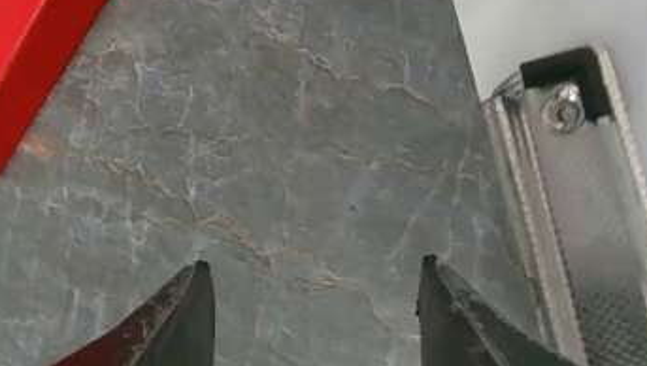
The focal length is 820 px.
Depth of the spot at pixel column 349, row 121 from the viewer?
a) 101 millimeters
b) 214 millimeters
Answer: b) 214 millimeters
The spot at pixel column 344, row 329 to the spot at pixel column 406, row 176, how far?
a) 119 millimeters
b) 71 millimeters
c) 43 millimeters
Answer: c) 43 millimeters
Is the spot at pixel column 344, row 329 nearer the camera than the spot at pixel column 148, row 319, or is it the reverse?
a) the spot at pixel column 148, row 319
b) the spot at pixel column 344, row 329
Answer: a) the spot at pixel column 148, row 319
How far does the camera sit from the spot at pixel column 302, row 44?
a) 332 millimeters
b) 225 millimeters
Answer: b) 225 millimeters
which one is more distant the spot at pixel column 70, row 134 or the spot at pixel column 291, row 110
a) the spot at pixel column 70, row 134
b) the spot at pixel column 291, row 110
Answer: a) the spot at pixel column 70, row 134
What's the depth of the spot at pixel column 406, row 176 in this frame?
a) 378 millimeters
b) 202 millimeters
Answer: b) 202 millimeters
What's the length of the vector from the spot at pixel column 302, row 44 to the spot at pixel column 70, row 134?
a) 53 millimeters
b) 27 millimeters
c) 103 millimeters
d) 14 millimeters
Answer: c) 103 millimeters
